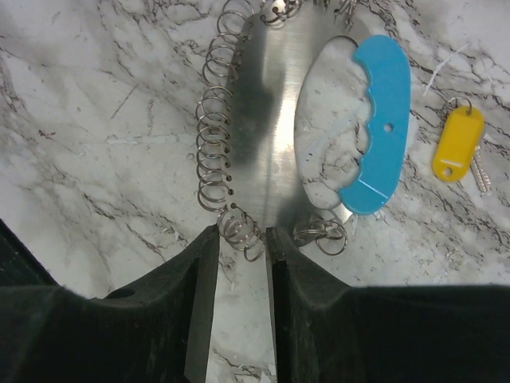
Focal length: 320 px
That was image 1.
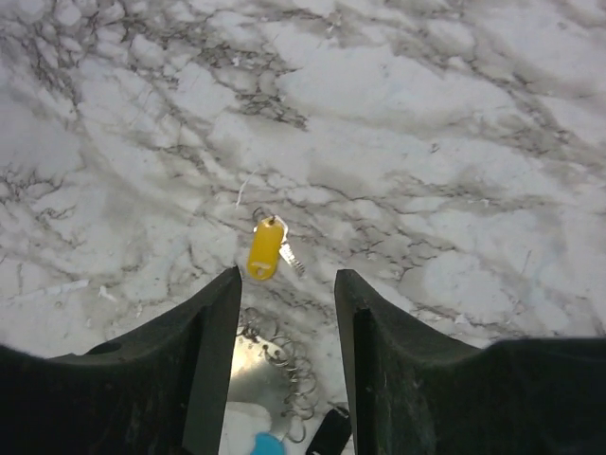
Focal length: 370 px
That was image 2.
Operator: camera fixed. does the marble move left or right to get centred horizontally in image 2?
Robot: left
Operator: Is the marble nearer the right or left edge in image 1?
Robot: left
